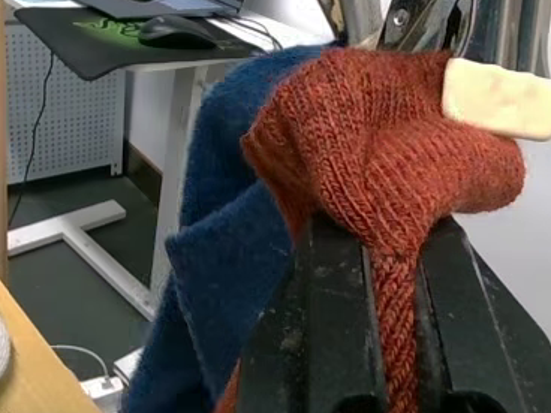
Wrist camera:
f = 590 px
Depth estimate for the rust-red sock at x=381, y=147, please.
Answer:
~7.8 centimeters
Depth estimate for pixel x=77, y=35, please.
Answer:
~81.1 centimeters
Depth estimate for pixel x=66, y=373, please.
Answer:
~27.9 centimeters
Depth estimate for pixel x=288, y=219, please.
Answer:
~9.0 centimeters
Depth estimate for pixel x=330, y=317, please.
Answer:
~6.5 centimeters
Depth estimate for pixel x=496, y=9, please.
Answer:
~8.7 centimeters
